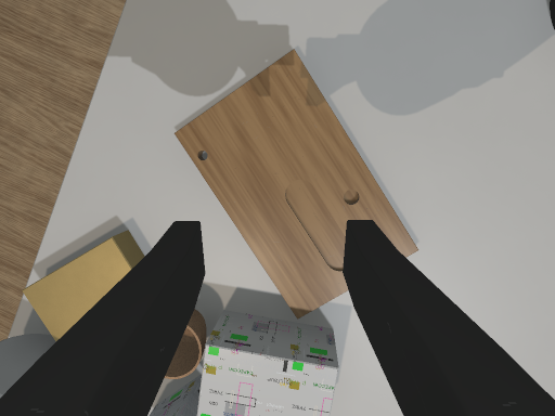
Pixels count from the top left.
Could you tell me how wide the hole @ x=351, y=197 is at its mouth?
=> 12 millimeters
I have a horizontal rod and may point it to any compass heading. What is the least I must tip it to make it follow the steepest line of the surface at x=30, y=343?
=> 90 degrees
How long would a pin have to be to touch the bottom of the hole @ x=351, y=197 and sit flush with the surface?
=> 6 millimeters
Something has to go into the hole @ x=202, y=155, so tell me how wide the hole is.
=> 8 millimeters
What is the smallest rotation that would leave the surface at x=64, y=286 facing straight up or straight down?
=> 0 degrees
